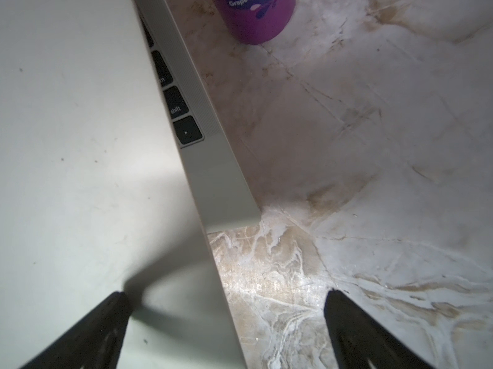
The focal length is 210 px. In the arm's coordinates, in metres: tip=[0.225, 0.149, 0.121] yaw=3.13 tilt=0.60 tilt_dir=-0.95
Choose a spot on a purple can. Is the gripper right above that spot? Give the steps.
Purple can: pixel (255, 19)
Spot straight below the gripper: (273, 241)
Gap right in the image ≈ -0.007 m
Gap up in the image ≈ 0.170 m
Image right, in the arm's axes = (cos(yaw), sin(yaw)) = (cos(3.13), sin(3.13)) = (-1.000, 0.012)
Image up, in the arm's axes = (-sin(yaw), cos(yaw)) = (-0.012, -1.000)
Move = gap right × image right + gap up × image up = -0.007 × (-1.000, 0.012) + 0.170 × (-0.012, -1.000) = (0.005, -0.170) m
Target = tip + move = (0.225, 0.149) + (0.005, -0.170) = (0.230, -0.021) m
Length of the move = √(0.005² + (-0.170)²) = 0.170 m
Lined up (within 0.02 m)? 0.170 ≥ 0.02, so no
